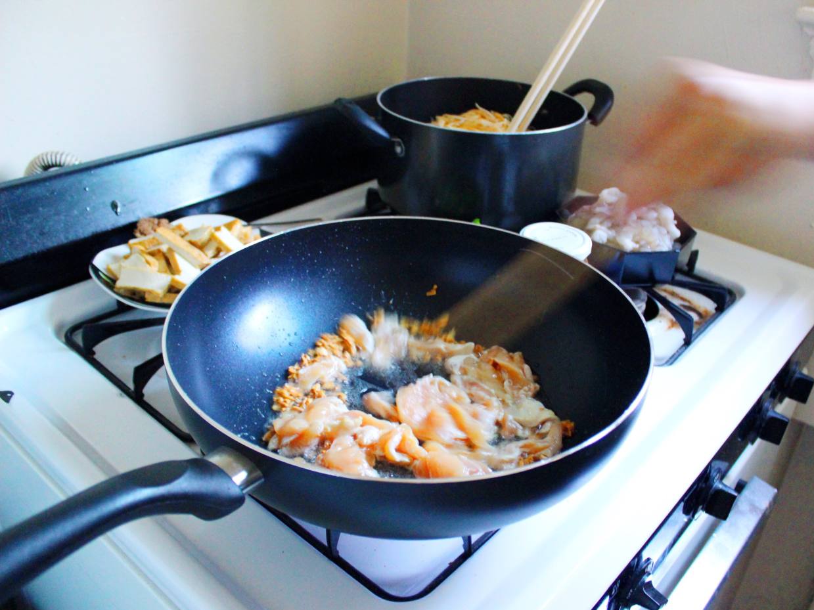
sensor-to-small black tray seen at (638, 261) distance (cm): 97.1
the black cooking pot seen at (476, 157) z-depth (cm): 97.4
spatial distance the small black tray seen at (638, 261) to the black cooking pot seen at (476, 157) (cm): 19.2
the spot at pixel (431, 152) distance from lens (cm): 98.9
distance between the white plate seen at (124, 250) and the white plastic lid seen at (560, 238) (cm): 42.5
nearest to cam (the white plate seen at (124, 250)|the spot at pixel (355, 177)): white plate seen at (124, 250)
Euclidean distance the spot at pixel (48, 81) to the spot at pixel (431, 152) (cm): 38.4
